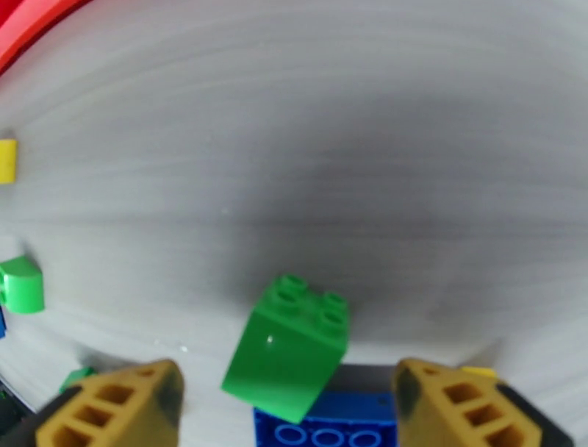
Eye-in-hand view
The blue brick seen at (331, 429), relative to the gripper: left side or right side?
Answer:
right
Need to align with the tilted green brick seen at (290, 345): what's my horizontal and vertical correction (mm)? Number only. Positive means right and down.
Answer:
-3, -14
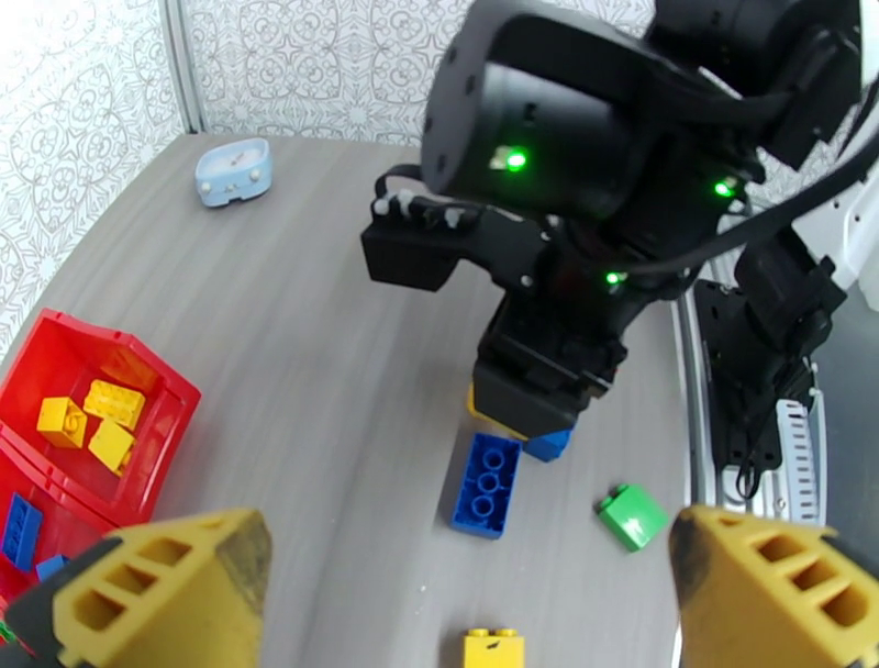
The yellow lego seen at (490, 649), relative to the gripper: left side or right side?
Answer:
right
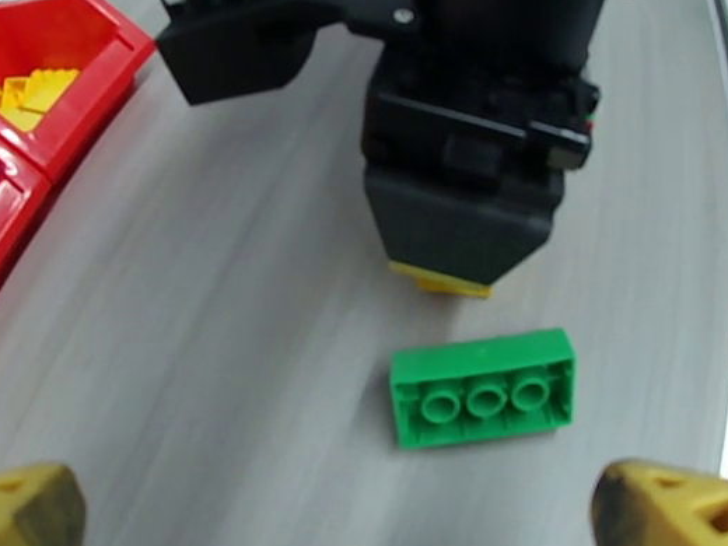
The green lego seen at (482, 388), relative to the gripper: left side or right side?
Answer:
right
